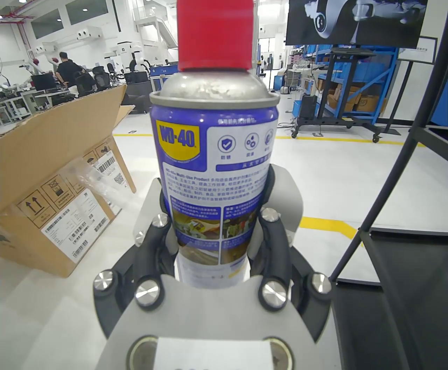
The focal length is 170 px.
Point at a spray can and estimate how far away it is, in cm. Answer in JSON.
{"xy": [213, 147], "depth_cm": 6.6}
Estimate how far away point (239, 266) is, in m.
0.109
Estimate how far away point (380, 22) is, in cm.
140.5
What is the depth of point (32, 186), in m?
0.214
